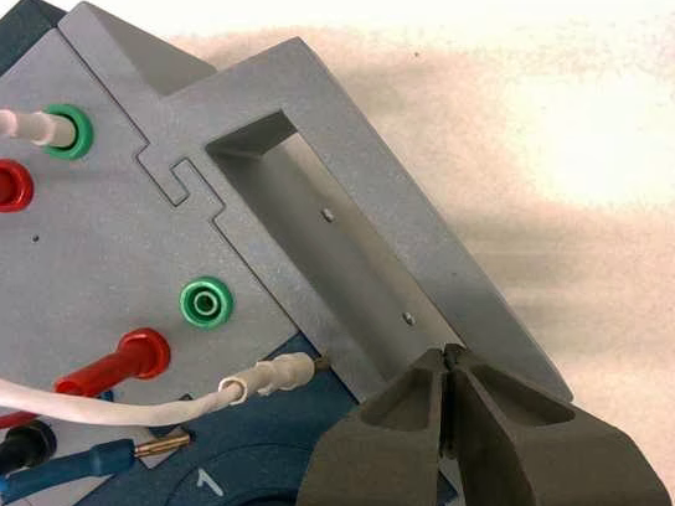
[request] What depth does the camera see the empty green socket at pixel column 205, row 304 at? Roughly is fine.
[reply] 14 cm
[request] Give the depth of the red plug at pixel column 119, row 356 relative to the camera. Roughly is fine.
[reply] 13 cm
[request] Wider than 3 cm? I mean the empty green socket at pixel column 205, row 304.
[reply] No
